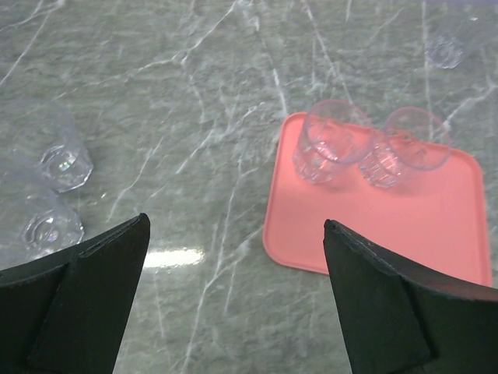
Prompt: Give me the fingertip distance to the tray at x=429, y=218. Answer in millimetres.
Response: 378

